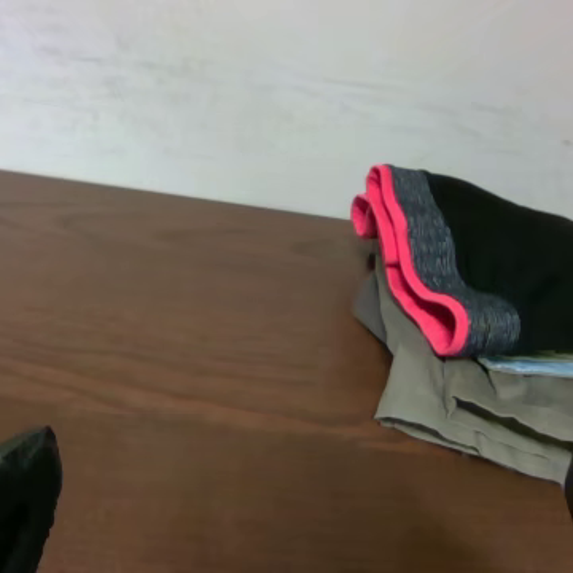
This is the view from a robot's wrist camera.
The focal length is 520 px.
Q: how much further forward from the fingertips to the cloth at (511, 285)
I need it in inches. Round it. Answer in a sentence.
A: Ignoring sideways offset, the cloth at (511, 285) is ahead of the fingertips along the gripper's axis by 11 in.
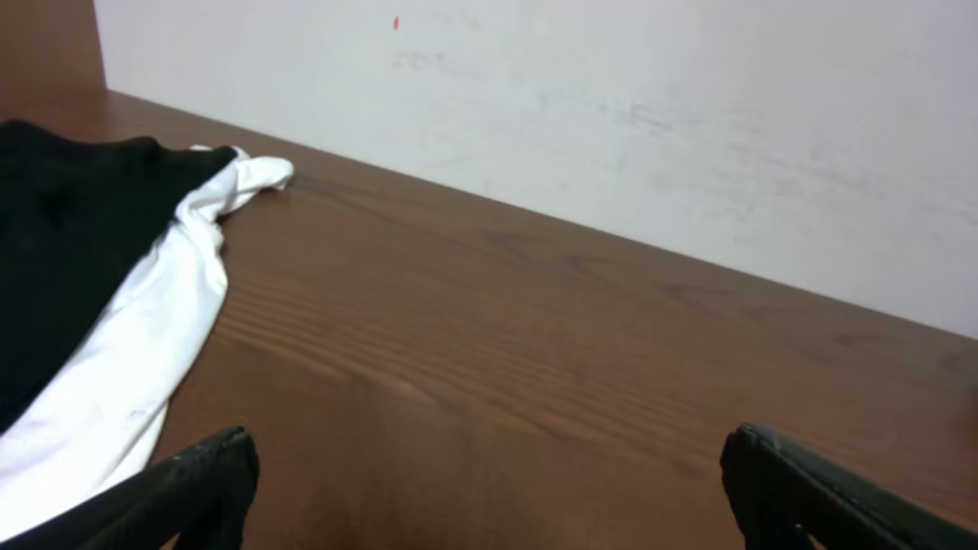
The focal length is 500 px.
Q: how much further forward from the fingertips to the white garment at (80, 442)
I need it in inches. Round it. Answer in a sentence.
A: Ignoring sideways offset, the white garment at (80, 442) is ahead of the fingertips along the gripper's axis by 4 in.
